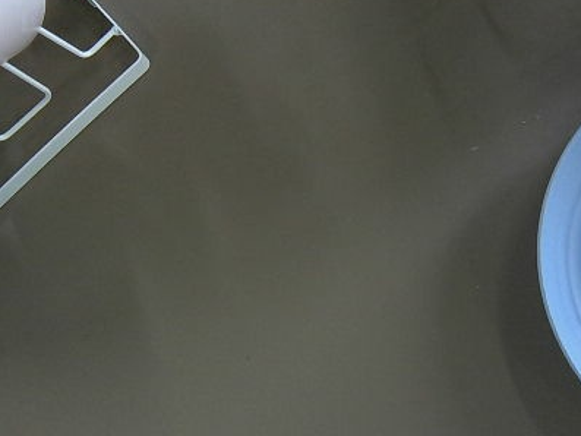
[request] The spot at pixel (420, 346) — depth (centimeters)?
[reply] It's 38 centimeters away.
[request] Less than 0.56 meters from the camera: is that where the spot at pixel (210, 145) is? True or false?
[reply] true
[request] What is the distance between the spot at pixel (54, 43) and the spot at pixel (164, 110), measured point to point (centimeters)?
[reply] About 8 centimeters.
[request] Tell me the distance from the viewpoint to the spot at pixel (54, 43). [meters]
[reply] Somewhere near 0.44 meters.
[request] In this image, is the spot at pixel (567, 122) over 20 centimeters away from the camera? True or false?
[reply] true
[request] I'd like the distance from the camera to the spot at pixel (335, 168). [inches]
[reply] 16 inches or so.
